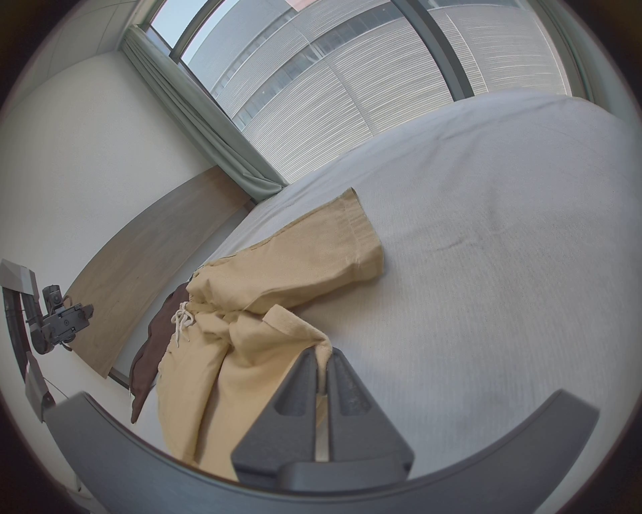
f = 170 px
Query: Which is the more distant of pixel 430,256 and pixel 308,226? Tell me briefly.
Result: Out of pixel 430,256 and pixel 308,226, the one further from the camera is pixel 308,226.
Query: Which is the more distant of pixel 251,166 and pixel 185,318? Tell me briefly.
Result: Out of pixel 251,166 and pixel 185,318, the one further from the camera is pixel 251,166.
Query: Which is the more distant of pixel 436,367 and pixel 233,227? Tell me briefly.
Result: Out of pixel 436,367 and pixel 233,227, the one further from the camera is pixel 233,227.
